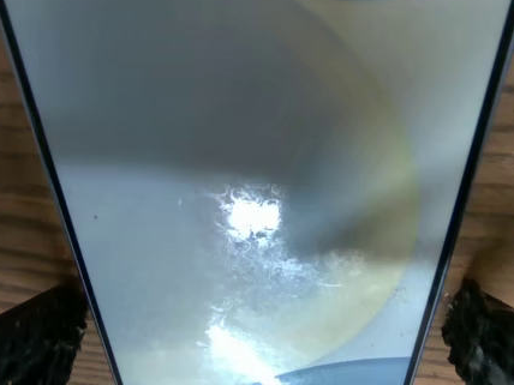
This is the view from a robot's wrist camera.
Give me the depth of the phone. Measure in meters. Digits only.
0.068

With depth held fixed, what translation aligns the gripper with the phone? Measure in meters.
left 0.001, then up 0.055

